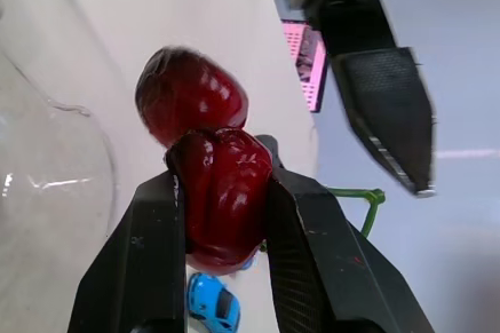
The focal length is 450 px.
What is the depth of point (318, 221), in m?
0.07
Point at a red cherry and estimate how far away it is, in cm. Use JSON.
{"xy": [184, 93], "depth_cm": 10.4}
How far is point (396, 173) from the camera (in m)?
0.14
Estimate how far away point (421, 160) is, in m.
0.14
